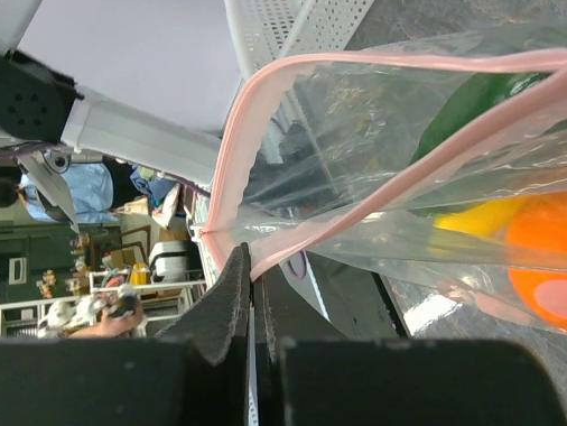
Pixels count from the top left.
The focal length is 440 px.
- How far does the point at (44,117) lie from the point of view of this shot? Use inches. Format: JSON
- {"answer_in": 16.0}
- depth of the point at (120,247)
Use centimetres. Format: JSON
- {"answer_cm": 422.5}
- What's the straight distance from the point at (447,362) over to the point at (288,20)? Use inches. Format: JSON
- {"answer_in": 26.8}
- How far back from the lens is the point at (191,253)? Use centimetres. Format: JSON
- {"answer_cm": 328.2}
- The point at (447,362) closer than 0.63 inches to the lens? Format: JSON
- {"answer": false}
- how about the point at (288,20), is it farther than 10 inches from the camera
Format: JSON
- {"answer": true}
